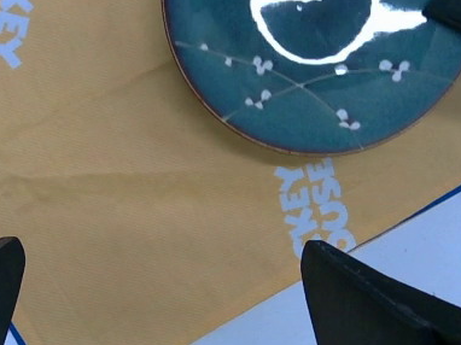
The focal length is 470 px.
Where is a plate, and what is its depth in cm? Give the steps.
Location: (303, 40)
Opposite edges: (165, 25), (436, 25)
Size in pixels = 436 - 165 = 271 px
Actual size ≈ 18.4 cm
Depth = focal length * actual size / size in pixels = 470 * 18.4 / 271 = 31.9 cm
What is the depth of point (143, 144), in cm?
36.5
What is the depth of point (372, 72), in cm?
32.9
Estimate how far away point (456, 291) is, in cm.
42.3
